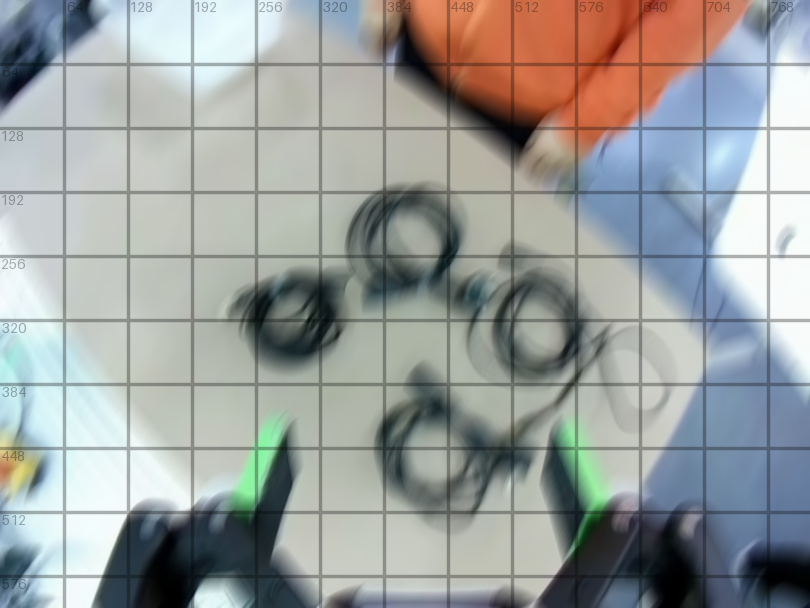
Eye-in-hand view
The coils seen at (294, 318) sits 52 centimeters from the camera.
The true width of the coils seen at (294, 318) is 12 centimeters.
